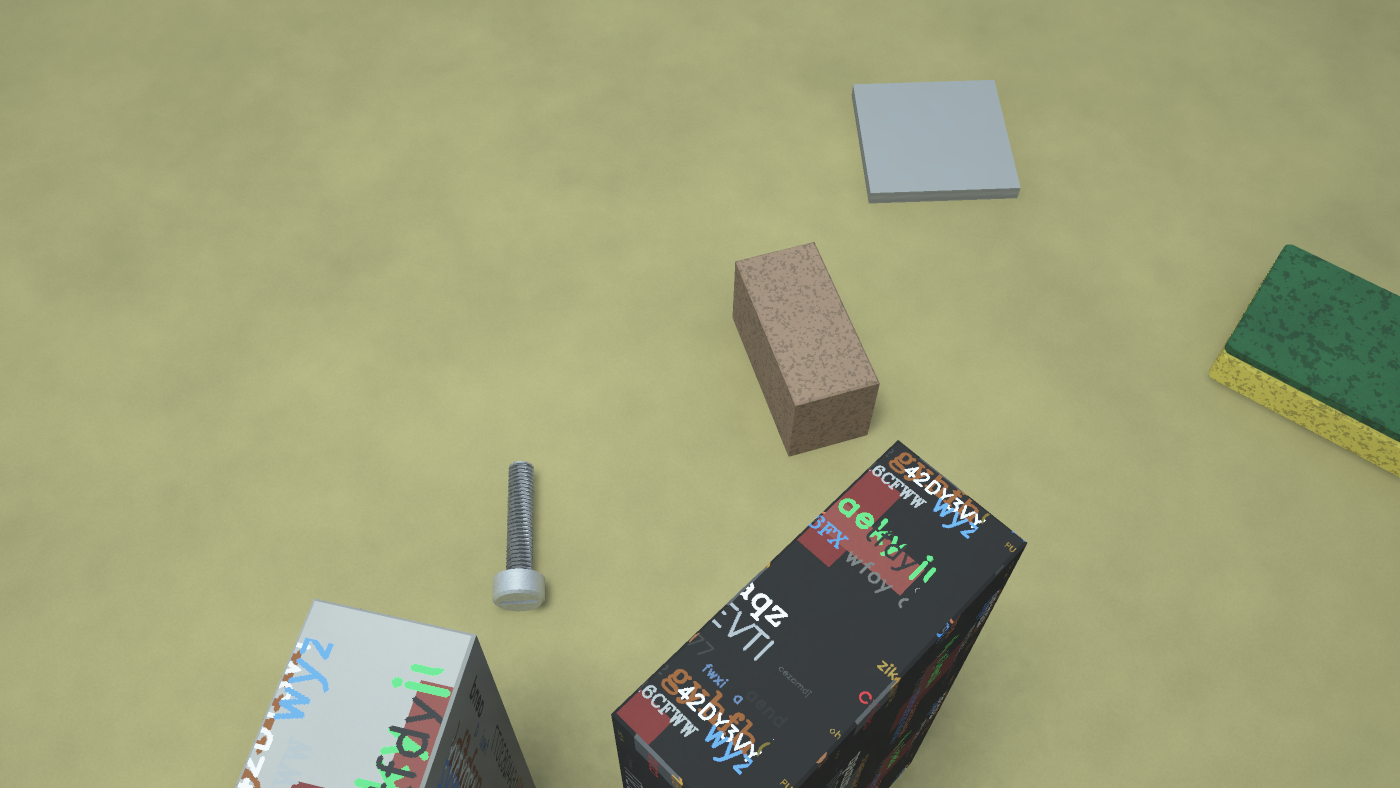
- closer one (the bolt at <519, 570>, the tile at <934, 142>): bolt
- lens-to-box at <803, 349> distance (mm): 482
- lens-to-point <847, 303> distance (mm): 543
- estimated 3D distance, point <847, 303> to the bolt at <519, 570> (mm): 186
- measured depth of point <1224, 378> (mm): 517
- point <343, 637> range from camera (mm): 282
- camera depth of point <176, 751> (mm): 439
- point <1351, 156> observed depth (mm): 590
